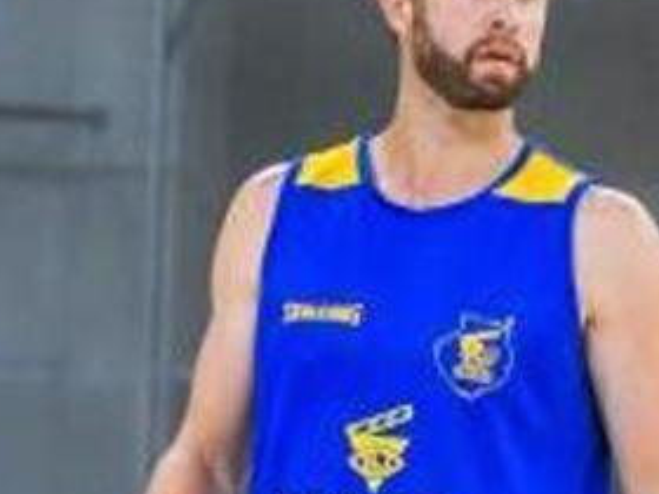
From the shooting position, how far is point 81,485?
31.6m

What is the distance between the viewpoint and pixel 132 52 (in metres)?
31.9

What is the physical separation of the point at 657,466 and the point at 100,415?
1997 cm

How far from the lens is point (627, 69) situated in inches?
1229

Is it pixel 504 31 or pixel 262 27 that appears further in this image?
pixel 262 27

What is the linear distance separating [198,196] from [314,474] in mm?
19831

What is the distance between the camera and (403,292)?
39.2 ft

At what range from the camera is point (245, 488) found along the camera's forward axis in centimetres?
1232

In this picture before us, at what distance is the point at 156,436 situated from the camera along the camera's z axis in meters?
31.7

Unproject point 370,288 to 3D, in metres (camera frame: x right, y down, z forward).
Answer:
(0.06, 0.06, 12.02)

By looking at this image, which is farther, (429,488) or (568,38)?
(568,38)

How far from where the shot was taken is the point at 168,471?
481 inches

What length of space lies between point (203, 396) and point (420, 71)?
559 millimetres

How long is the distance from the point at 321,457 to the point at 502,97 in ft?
1.92

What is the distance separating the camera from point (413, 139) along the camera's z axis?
1217 centimetres

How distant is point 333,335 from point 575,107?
19.3 metres

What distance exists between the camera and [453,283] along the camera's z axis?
39.2 feet

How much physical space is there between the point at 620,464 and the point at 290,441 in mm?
451

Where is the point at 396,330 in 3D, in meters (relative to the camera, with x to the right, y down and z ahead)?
(0.09, 0.11, 11.90)

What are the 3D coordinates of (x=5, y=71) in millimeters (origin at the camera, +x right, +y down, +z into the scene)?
(-1178, -639, 31986)

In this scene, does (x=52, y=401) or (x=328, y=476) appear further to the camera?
(x=52, y=401)
